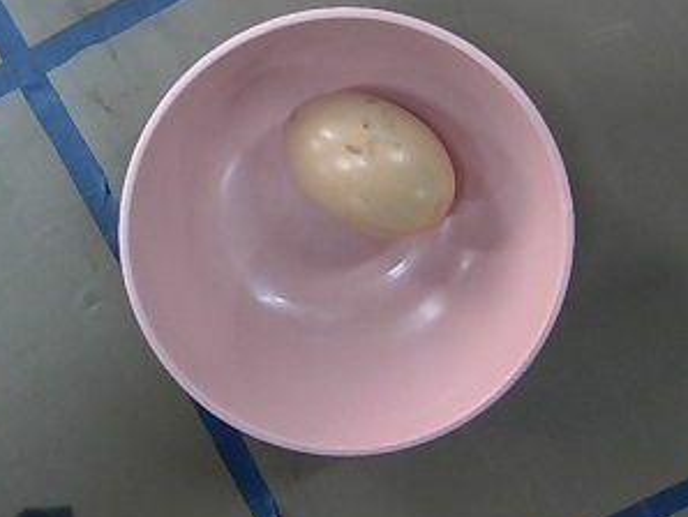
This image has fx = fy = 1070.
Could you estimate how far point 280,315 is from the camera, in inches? 13 in or so.
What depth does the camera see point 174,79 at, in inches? It's roughly 13 in from the lens.
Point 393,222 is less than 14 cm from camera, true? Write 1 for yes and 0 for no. 0
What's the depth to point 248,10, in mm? Roughly 321 mm from the viewpoint.
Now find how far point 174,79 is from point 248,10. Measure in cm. I get 3 cm.
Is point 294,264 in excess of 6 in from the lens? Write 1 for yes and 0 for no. 1
